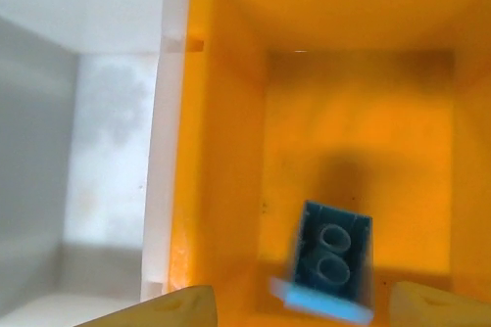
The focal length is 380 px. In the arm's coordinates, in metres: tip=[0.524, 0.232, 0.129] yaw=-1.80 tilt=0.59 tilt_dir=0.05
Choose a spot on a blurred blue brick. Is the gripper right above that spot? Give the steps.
Blurred blue brick: pixel (328, 259)
Going straight down, the gripper lands at: (328, 265)
Offset right in the image: about 0.000 m
Offset up in the image: about 0.002 m
Image right, in the arm's axes = (cos(yaw), sin(yaw)) = (cos(-1.80), sin(-1.80)) = (-0.227, -0.974)
Image up, in the arm's axes = (-sin(yaw), cos(yaw)) = (0.974, -0.227)
Move = offset right * image right + offset up * image up = 0.000 * (-0.227, -0.974) + 0.002 * (0.974, -0.227) = (0.002, 0.000) m
New position = tip + move = (0.524, 0.232) + (0.002, 0.000) = (0.526, 0.232) m
Distance to move = sqrt(0.002^2 + 0.000^2) = 0.002 m
Lined up (within 0.02 m)? 0.002 < 0.02, so yes
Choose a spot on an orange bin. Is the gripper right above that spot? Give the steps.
Orange bin: pixel (221, 118)
Going straight down, the gripper lands at: (328, 265)
Offset right in the image: about -0.038 m
Offset up in the image: about 0.058 m
Image right, in the arm's axes = (cos(yaw), sin(yaw)) = (cos(-1.80), sin(-1.80)) = (-0.227, -0.974)
Image up, in the arm's axes = (-sin(yaw), cos(yaw)) = (0.974, -0.227)
Move = offset right * image right + offset up * image up = -0.038 * (-0.227, -0.974) + 0.058 * (0.974, -0.227) = (0.065, 0.024) m
New position = tip + move = (0.524, 0.232) + (0.065, 0.024) = (0.589, 0.256) m
Distance to move = sqrt(0.065^2 + 0.024^2) = 0.069 m
Lined up (within 0.02 m)? 0.069 >= 0.02, so no
